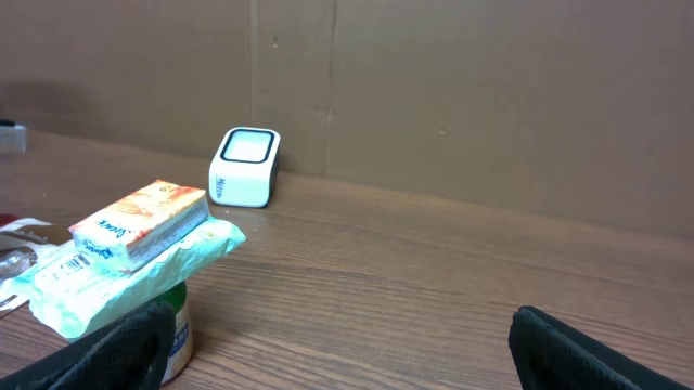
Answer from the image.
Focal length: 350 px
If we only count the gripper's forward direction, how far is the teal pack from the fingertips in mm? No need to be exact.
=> 89 mm
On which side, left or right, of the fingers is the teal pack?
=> left
